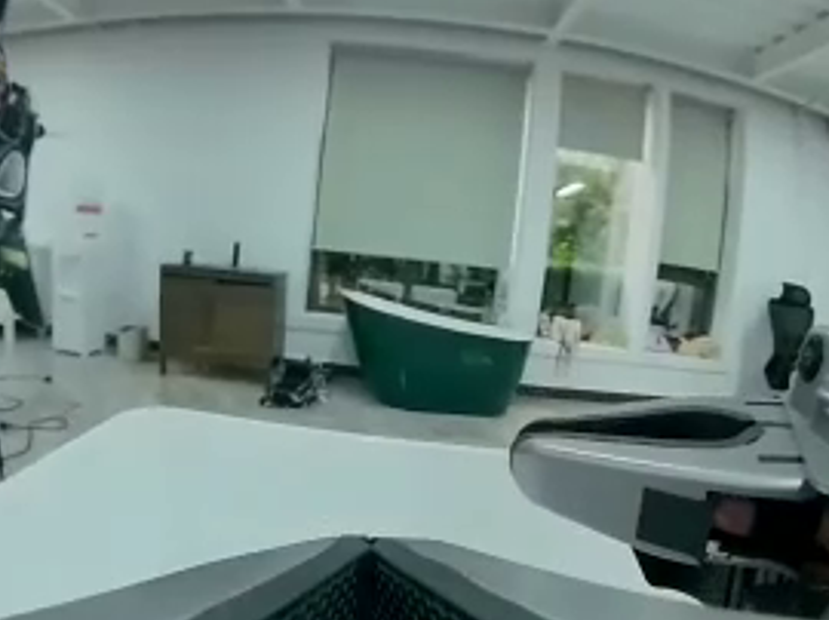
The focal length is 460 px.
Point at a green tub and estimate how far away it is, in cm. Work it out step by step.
Position in the image: (434, 357)
Edge pixels: (354, 343), (518, 385)
Size in the image = √((518 − 354)² + (385 − 343)²) = 169 px
Actual size ≈ 105.4 cm
Depth = focal length × actual size / size in the image = 460 × 105.4 / 169 = 286.9 cm
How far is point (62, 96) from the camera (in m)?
3.267
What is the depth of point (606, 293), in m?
3.491
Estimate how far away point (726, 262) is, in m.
3.285
